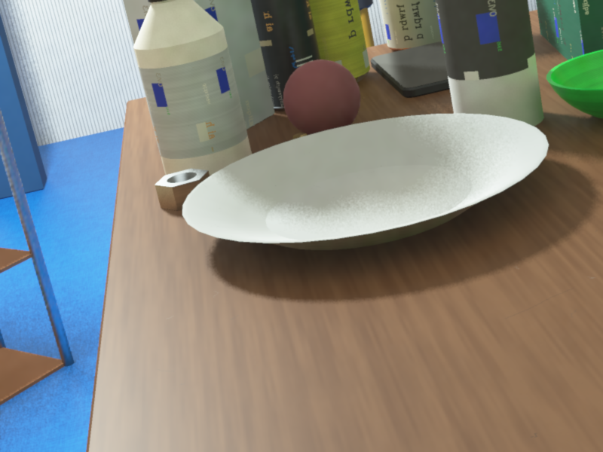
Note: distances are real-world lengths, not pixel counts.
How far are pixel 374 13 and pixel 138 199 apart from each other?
3088 millimetres

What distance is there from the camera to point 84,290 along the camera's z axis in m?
2.529

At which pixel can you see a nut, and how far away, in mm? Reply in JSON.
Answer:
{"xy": [179, 187], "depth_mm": 795}

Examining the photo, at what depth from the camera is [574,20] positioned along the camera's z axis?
0.905 m

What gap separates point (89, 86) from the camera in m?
3.819

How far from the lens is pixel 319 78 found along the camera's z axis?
865mm

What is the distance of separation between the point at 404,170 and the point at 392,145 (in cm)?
3.5

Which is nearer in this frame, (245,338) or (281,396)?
(281,396)

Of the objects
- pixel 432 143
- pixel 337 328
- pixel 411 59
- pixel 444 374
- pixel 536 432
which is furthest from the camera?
pixel 411 59

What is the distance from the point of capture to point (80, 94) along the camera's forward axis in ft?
12.548

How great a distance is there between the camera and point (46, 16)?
3739 millimetres

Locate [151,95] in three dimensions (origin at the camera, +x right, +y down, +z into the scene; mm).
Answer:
(-105, -92, 857)

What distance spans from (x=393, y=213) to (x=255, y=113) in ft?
0.987

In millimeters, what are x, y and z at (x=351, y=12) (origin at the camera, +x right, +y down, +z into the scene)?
(42, -180, 1022)

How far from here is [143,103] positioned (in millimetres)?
1137

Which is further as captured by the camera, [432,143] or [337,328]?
[432,143]

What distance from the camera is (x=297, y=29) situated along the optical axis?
0.973 m

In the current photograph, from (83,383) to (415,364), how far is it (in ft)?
5.387

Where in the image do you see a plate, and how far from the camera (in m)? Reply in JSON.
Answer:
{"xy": [365, 181], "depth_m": 0.766}
